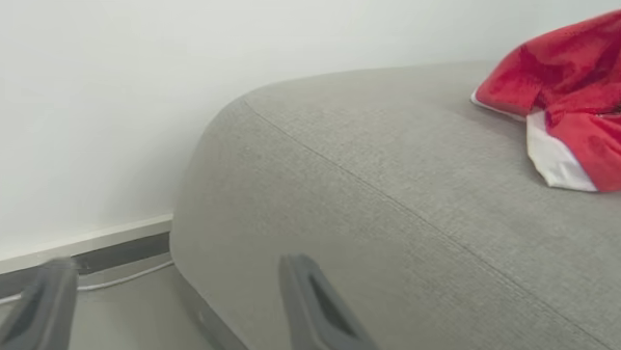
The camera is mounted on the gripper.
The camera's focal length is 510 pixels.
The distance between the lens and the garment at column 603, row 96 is 478mm.
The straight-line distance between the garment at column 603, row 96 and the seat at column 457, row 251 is 192mm.
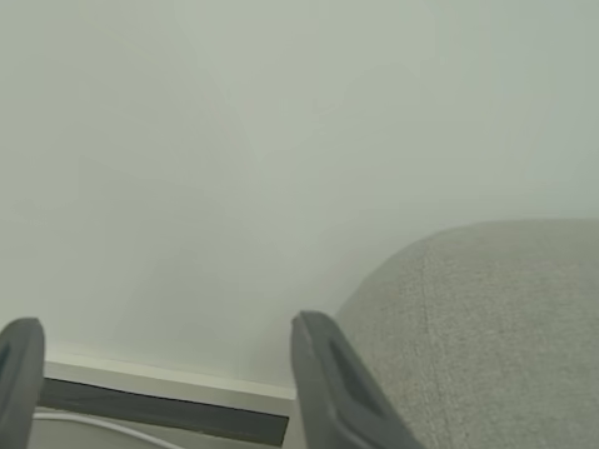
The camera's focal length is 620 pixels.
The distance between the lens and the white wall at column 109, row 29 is 415mm.
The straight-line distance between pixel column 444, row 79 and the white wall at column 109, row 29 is 226mm.
